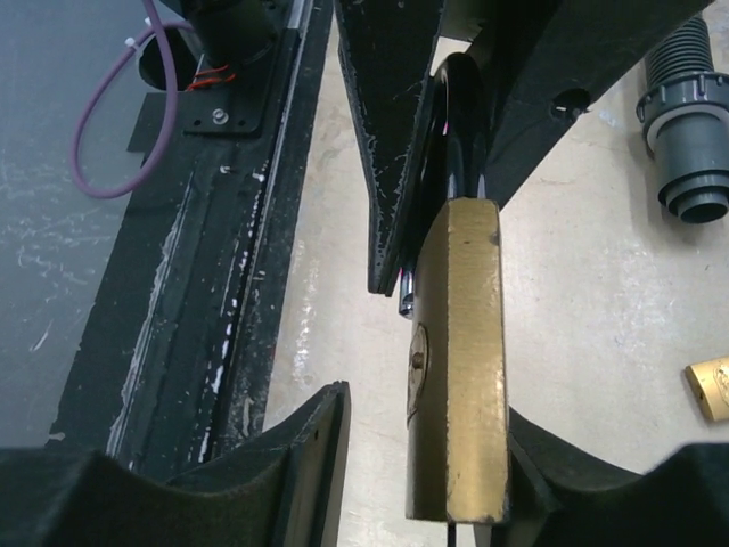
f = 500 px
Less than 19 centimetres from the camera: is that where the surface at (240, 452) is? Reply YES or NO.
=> YES.
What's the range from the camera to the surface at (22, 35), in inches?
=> 21.2 inches.
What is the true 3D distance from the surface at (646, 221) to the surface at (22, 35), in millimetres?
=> 623 millimetres.
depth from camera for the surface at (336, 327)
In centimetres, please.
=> 36.1 centimetres.
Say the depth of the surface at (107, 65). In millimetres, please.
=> 501 millimetres.
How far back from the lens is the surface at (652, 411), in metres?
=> 0.299 metres.
